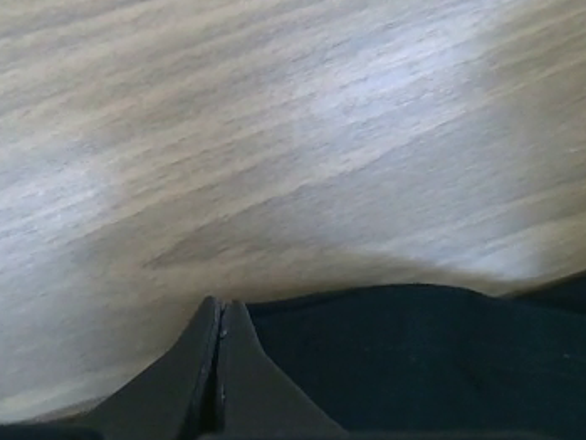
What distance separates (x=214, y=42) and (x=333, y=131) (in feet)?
0.15

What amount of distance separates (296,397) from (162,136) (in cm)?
12.8

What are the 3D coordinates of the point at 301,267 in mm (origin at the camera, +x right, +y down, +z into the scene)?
(2, 16, 214)

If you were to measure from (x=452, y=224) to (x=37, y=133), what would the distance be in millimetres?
136

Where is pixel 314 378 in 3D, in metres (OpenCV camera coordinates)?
(0.007, 0.053, 0.218)

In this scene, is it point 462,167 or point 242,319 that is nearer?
point 242,319

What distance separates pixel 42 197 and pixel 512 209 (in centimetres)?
15.4

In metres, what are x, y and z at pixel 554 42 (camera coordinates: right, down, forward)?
(0.087, -0.059, 0.226)

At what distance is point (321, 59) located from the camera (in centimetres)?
20.9

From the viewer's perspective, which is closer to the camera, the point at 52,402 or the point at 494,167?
the point at 52,402

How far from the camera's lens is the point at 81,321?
0.653ft

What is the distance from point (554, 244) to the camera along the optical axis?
23.3 cm

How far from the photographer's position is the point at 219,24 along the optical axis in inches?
7.90

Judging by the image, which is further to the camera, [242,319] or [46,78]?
[46,78]

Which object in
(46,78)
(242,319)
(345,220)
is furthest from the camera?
(345,220)

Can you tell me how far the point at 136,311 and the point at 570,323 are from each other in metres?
0.15

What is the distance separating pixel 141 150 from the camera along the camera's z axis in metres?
0.20

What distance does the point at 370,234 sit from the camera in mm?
218

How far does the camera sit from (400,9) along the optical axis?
21.3 centimetres

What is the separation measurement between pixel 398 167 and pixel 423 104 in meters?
0.02

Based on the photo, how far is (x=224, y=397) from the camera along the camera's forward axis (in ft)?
0.29

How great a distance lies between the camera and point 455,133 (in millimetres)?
221

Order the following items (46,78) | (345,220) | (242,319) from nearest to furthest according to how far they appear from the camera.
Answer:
(242,319) < (46,78) < (345,220)
